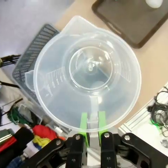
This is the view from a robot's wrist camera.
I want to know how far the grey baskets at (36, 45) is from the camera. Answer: 52.8 cm
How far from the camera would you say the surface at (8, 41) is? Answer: 160.6 cm
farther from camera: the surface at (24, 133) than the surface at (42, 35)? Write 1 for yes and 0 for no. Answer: 1
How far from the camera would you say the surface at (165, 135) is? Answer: 71.2 cm
